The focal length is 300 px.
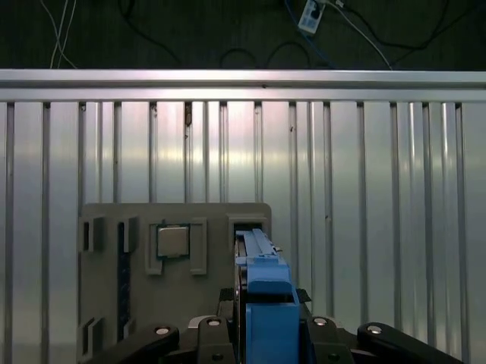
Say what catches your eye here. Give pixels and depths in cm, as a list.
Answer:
- disk (262,291): 12.2 cm
- small chip (173,241): 32.1 cm
- fixture plate (107,304): 32.5 cm

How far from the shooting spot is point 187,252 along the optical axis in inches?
12.76

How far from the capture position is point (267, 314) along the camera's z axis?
0.116m

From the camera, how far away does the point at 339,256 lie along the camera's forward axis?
34.3 centimetres

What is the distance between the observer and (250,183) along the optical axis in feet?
1.121

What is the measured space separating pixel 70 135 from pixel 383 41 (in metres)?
1.269

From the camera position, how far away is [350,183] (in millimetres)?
347

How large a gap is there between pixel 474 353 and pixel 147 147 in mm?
443

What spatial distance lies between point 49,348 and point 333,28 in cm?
131.4

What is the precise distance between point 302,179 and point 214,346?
0.269 m

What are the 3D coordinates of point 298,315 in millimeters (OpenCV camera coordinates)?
(22, 50, 117)

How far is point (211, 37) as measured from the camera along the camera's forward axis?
1.173 m

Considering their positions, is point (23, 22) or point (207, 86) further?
point (23, 22)

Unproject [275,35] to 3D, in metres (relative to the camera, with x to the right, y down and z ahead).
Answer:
(0.132, -0.597, 1.178)

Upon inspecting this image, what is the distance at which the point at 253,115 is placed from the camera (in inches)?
13.57

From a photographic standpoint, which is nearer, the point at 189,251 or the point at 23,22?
the point at 189,251

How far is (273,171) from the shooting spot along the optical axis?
1.128 ft

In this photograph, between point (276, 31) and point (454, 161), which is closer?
point (454, 161)
